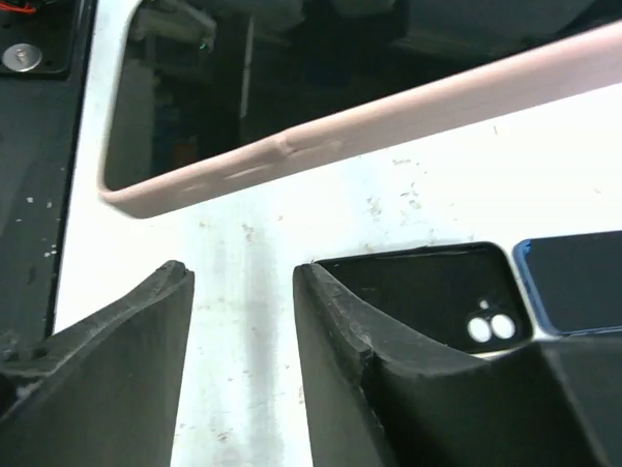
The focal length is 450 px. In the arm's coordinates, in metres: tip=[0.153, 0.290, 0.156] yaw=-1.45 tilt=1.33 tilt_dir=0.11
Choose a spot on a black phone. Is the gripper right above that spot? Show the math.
Black phone: at (444, 288)
Where the gripper would land: (228, 353)
Gap right in the image ≈ 0.151 m
Gap up in the image ≈ 0.046 m
Image right, in the arm's axes = (cos(yaw), sin(yaw)) = (cos(-1.45), sin(-1.45)) = (0.121, -0.993)
Image up, in the arm's axes = (-sin(yaw), cos(yaw)) = (0.993, 0.121)
Move = gap right × image right + gap up × image up = 0.151 × (0.121, -0.993) + 0.046 × (0.993, 0.121) = (0.064, -0.144) m
Target = tip + move = (0.153, 0.290) + (0.064, -0.144) = (0.217, 0.146) m
Distance to move = √(0.064² + (-0.144)²) = 0.158 m
Lined up (within 0.02 m)? 0.158 ≥ 0.02, so no
